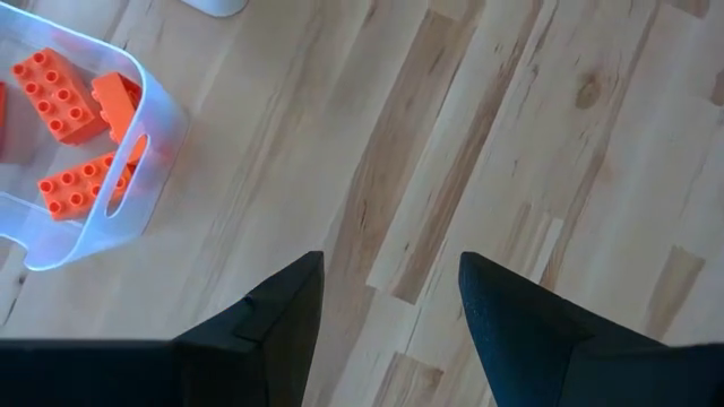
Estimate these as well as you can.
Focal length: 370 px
Which has the larger distance to the camera, the spot at (84, 323) or the spot at (566, 382)? Answer in a sentence.
Answer: The spot at (84, 323) is further away.
please estimate depth for the spot at (23, 311)
Tell me briefly.
Answer: 27.9 cm from the camera.
need distance the spot at (181, 27) to the spot at (84, 323)
Tell me briefly.
Answer: About 24.5 cm.
